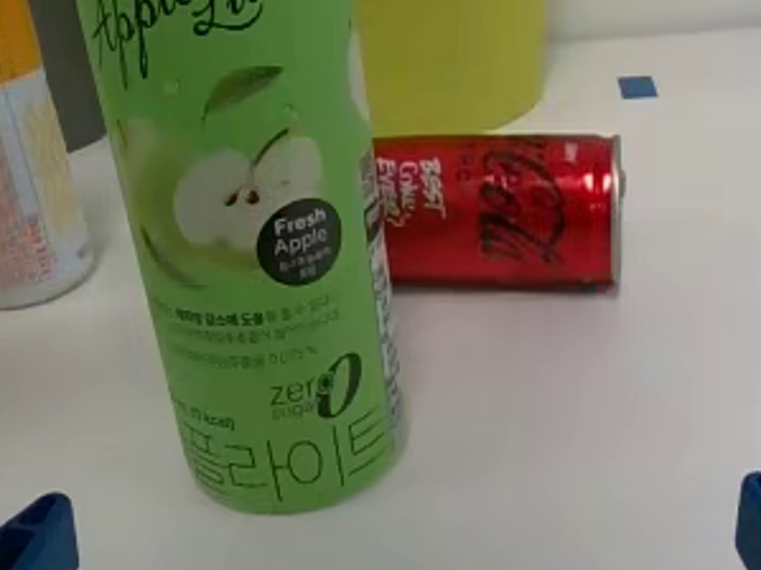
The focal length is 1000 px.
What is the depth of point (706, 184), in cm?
43.5
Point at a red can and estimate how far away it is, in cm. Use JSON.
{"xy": [512, 212], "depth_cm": 34.1}
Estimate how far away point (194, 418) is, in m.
0.259
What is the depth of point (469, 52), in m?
0.498
